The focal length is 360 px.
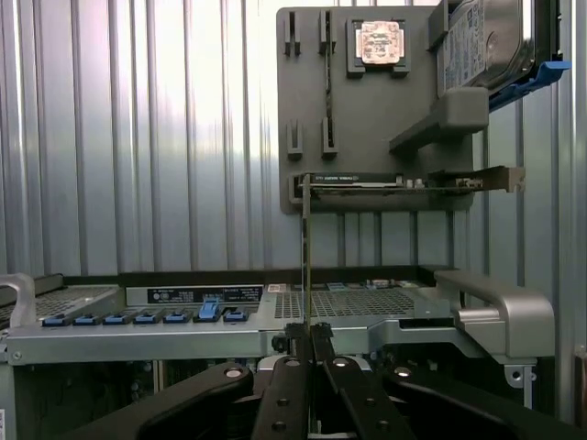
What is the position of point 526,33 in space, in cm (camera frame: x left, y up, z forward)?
(-15.6, 12.8, 23.8)

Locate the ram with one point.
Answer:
(305,256)

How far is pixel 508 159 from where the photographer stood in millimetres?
393

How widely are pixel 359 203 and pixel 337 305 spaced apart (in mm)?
139

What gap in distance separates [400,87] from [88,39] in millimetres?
335

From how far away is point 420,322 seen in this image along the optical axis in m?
0.242

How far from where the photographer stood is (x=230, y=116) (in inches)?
15.10

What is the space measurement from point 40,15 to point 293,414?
1.583 feet

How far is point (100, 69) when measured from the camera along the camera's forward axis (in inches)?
15.02

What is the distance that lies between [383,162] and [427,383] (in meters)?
0.309

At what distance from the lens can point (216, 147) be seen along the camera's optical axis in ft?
1.258

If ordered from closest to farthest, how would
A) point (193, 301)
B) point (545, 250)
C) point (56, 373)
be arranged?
point (56, 373) < point (193, 301) < point (545, 250)

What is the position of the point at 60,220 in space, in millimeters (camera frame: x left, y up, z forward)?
(247, 4, 382)

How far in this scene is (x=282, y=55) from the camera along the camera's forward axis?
37.7cm

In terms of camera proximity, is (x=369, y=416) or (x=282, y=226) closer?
(x=369, y=416)

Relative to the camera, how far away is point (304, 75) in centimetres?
37.6

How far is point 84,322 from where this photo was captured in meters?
0.239

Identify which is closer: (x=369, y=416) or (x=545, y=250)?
(x=369, y=416)
